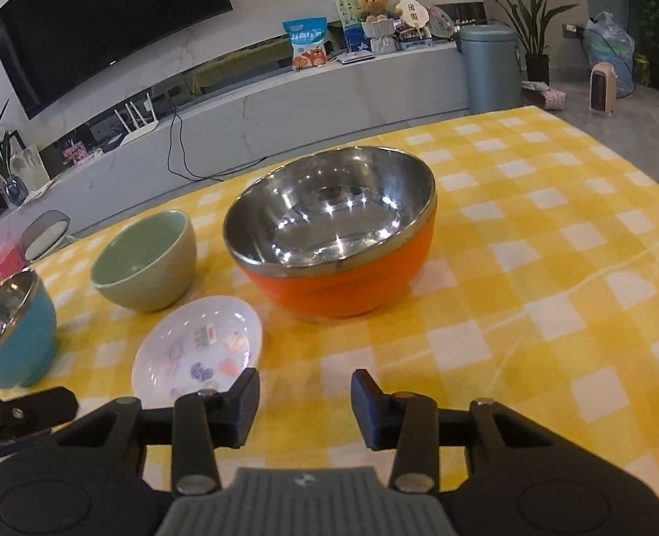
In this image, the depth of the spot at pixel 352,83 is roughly 146 cm.
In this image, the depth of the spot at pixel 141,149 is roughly 150 cm.
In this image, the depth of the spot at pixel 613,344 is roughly 17 cm.
